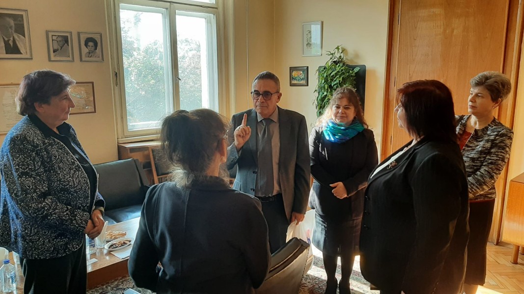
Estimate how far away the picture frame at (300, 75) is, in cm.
467.6
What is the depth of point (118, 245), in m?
2.490
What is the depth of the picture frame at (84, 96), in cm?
359.2
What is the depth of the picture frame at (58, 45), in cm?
340.4
